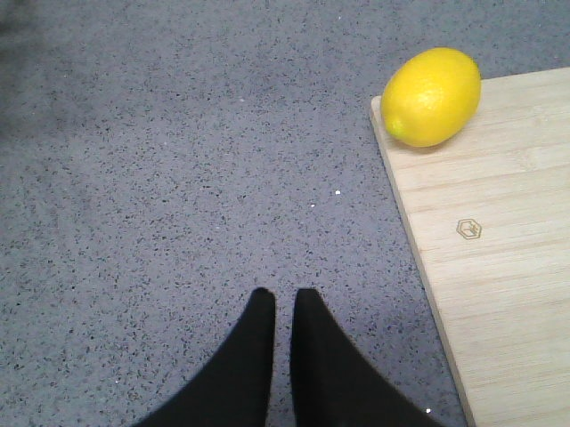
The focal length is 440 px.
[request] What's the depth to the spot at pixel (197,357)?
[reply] 30.5 cm
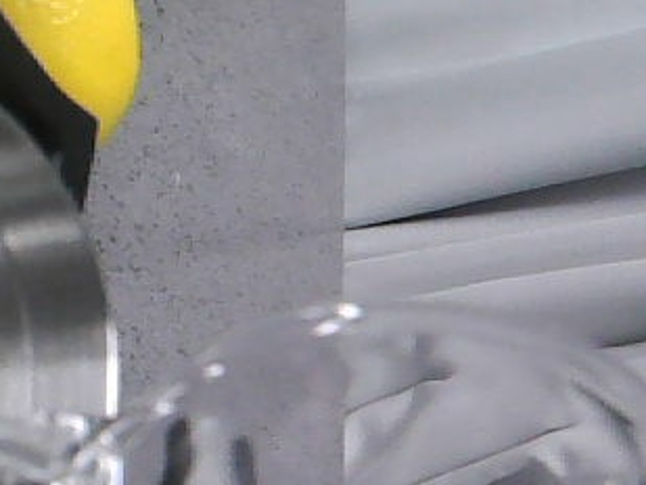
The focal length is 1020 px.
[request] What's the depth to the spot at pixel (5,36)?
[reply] 16.0 cm
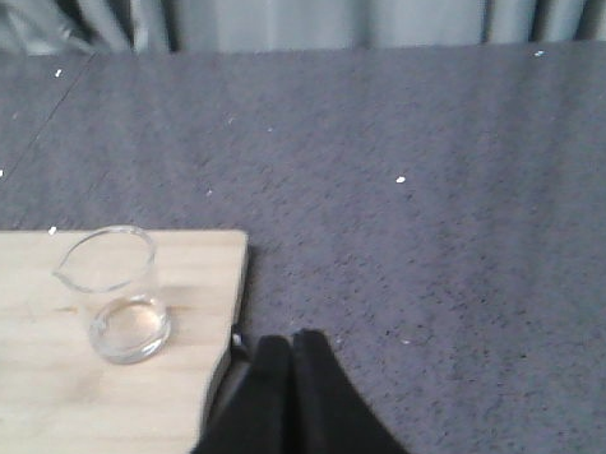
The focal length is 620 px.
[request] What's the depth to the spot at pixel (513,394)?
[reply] 34.3 cm
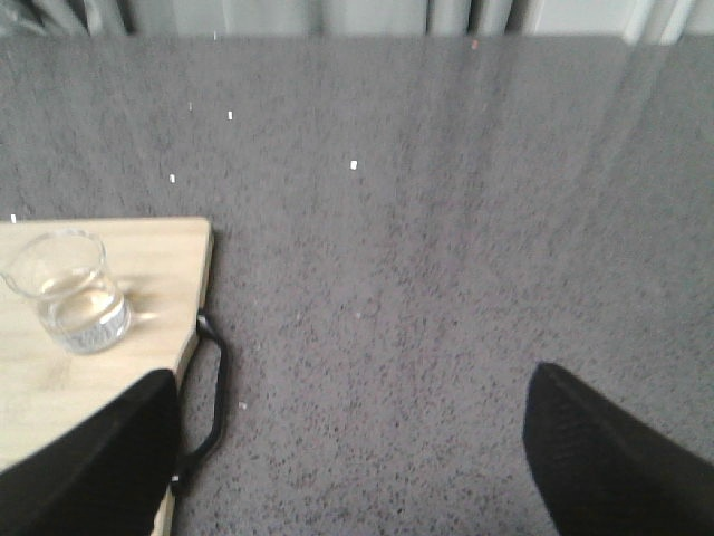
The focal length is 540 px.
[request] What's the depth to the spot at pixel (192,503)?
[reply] 28.6 cm
